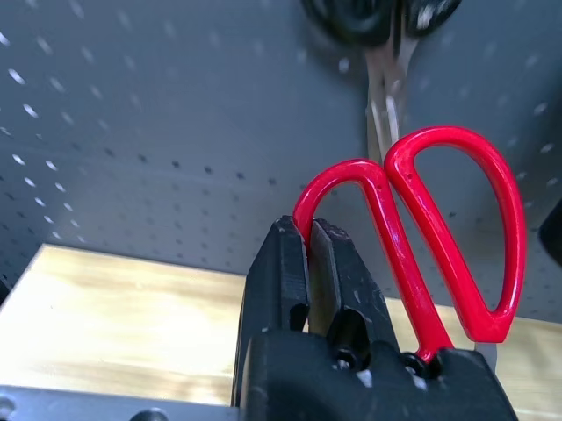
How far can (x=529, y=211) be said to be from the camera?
266 mm

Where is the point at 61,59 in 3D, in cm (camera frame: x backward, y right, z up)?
(-19.0, -11.8, 8.4)

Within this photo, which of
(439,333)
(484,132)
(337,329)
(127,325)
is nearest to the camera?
(337,329)

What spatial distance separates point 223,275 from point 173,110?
7.31 inches

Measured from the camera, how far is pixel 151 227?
301 millimetres

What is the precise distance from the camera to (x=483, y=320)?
114 millimetres

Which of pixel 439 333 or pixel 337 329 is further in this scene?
pixel 439 333

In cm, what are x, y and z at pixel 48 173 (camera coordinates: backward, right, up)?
(-25.7, -16.9, 2.9)

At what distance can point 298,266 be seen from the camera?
96mm

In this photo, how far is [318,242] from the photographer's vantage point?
0.116 meters

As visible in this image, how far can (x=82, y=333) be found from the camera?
0.970ft

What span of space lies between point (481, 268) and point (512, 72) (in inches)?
8.01

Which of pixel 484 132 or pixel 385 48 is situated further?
pixel 484 132

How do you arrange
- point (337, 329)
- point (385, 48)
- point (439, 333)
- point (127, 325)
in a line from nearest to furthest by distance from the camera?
point (337, 329) → point (439, 333) → point (385, 48) → point (127, 325)

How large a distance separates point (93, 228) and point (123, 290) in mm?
65

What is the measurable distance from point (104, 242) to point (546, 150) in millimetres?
356

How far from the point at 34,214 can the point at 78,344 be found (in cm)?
11.6

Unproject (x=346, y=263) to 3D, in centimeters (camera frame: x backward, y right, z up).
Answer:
(-9.7, 2.0, -1.5)

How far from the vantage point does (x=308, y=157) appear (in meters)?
0.235

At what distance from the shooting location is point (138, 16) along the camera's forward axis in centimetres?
17.2

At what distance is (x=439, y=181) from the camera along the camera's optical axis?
247mm

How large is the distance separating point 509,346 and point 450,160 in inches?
8.61
